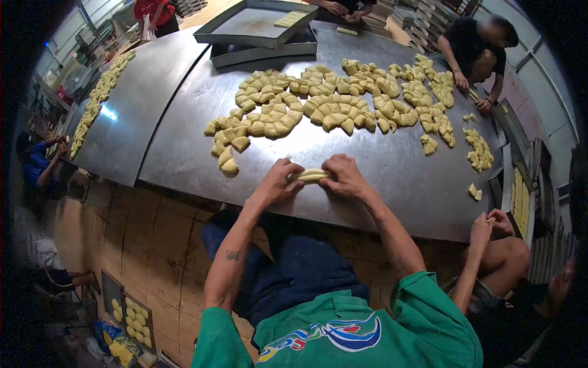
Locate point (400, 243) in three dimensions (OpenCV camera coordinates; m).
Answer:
(0.212, 0.106, 0.334)

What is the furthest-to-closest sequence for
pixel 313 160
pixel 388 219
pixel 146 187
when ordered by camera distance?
pixel 146 187, pixel 313 160, pixel 388 219

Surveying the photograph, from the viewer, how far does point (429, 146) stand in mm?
501

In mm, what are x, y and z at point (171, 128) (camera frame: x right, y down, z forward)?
(-425, -211, 508)

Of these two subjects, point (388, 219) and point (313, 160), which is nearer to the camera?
point (388, 219)

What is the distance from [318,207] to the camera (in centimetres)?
46.5

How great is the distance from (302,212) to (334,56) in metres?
0.607

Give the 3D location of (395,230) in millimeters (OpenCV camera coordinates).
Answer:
(201, 82, 344)

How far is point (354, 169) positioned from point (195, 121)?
49.6 cm

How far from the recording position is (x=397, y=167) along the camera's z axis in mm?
493

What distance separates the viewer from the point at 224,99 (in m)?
0.533

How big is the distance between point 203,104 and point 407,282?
0.736 m

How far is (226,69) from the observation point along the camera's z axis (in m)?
0.567

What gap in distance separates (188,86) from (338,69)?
56.3 cm

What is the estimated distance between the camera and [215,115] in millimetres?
517

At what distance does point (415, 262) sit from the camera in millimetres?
319

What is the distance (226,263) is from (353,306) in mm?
314

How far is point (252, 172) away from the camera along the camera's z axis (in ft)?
1.547

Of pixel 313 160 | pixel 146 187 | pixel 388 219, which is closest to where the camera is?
pixel 388 219

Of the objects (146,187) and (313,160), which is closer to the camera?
(313,160)

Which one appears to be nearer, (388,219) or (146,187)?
(388,219)

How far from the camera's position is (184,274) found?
119.2 cm

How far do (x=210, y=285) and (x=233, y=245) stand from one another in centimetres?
9.7
